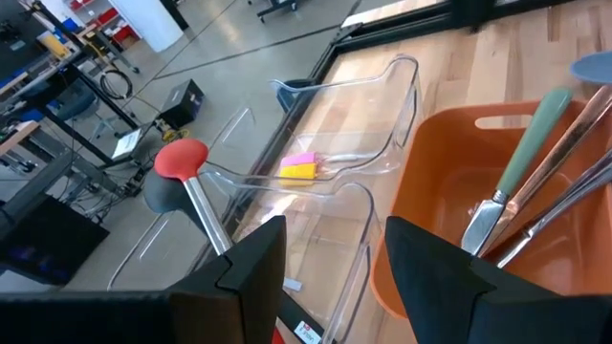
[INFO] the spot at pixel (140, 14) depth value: 5.14 meters
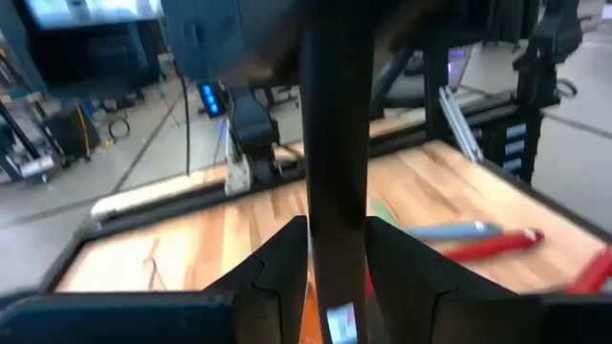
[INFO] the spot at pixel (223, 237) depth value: 0.51 meters
